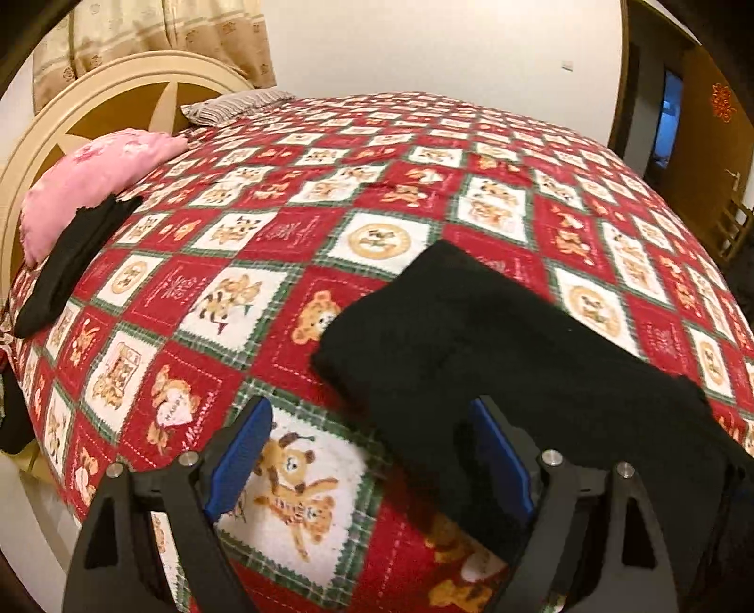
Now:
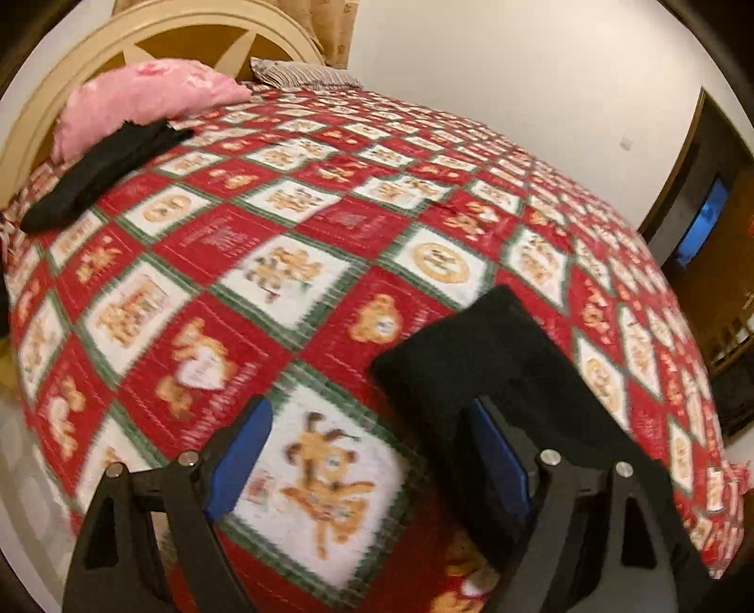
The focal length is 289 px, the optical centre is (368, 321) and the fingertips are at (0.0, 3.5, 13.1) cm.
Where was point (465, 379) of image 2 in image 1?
[403, 346]
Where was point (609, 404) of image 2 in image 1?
[607, 330]
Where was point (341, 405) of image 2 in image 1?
[290, 409]
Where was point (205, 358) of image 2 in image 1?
[174, 398]
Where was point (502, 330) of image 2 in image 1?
[436, 287]
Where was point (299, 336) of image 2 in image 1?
[246, 355]
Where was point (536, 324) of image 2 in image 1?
[487, 268]
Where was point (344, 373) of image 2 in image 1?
[290, 378]
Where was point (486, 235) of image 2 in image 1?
[429, 197]
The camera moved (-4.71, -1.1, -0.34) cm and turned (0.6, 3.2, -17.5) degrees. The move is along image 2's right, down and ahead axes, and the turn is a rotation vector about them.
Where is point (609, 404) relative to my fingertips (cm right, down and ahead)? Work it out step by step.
In image 1: (607, 330)
Lens distortion: too large to triangulate
Estimated depth: about 18.2 cm
Right of the camera: about 21.4 cm
Down from the camera: about 7.3 cm
Offset = (right, down, depth) - fingertips = (21.4, 7.3, 18.2) - (0.0, 3.5, 13.1) = (21.4, 3.8, 5.1) cm
Between the fingers? no
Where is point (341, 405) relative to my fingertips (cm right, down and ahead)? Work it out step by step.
In image 1: (290, 409)
Lens distortion: small
Corrected for the turn = (290, 409) rotated by (-0.6, -3.2, 17.5) degrees = (248, 383)
Parallax in x = 248 - 341 = -93 px
Pixels from centre = 248 - 368 = -120 px
Depth = (focal length * move right - pixels from centre * move ahead) / parallax = (289 * (-4.71) - (-120) * (-0.34)) / (-93) = (-1361.19 - 40.8) / (-93) = -1401.99 / (-93) = 15.1 cm
Right of the camera = (x - centre x) * depth / focal length = (341 - 368) * 15.1 / 289 = -1.4 cm
Down from the camera = (y - centre y) * depth / focal length = (405 - 321) * 15.1 / 289 = 4.4 cm
Offset = (right, down, depth) - fingertips = (-1.4, 4.4, 15.1) - (0.0, 3.5, 13.1) = (-1.4, 0.9, 2.0) cm
Between the fingers? no
